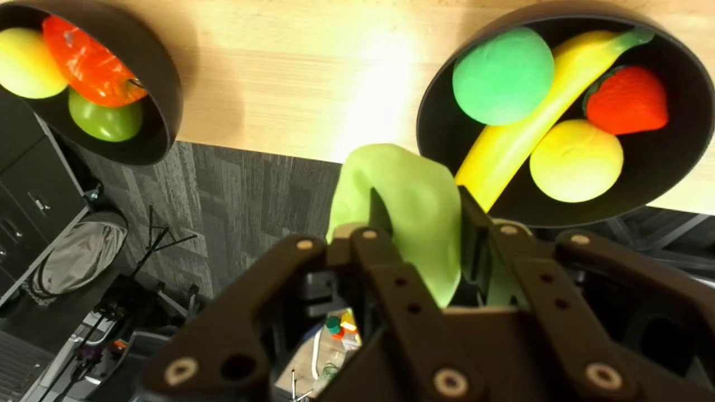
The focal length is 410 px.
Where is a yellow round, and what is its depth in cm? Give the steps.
Location: (577, 155)
Edge pixels: (539, 142), (614, 183)
Span in pixels = √((614 − 539)² + (183 − 142)²) = 85 px
Real span ≈ 5.8 cm
Depth = focal length × real span ÷ span in pixels = 410 × 5.8 ÷ 85 = 28.0 cm
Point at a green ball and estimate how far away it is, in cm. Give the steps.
Location: (503, 76)
Edge pixels: (485, 43), (526, 116)
Span in pixels = √((526 − 485)² + (116 − 43)²) = 84 px
Real span ≈ 5.4 cm
Depth = focal length × real span ÷ span in pixels = 410 × 5.4 ÷ 84 = 26.4 cm
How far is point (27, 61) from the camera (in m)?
0.34
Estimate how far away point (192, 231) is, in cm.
210.5
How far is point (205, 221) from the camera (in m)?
2.00
